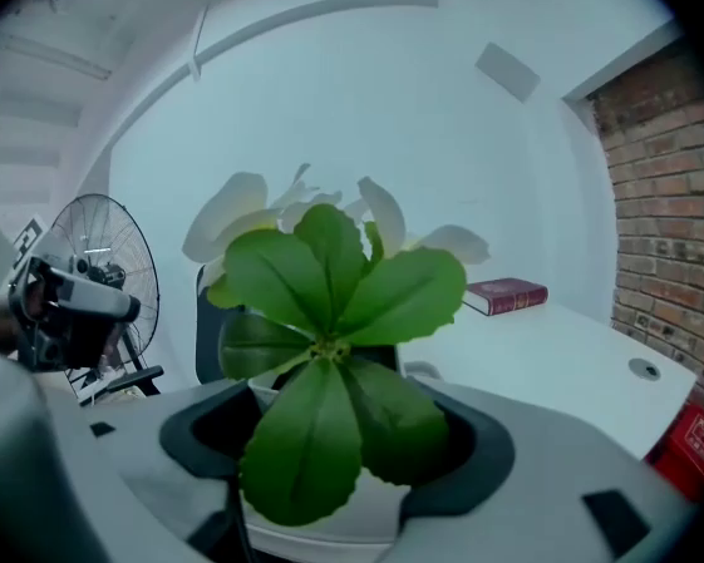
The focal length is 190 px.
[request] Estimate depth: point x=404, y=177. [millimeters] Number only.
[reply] 537
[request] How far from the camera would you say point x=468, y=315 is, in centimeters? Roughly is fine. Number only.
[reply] 46
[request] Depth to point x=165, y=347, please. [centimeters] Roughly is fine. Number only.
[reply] 74
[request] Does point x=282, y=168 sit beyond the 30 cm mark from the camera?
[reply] yes
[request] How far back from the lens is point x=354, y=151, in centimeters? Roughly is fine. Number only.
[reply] 53
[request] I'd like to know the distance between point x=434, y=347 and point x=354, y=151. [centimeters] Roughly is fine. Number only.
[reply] 59
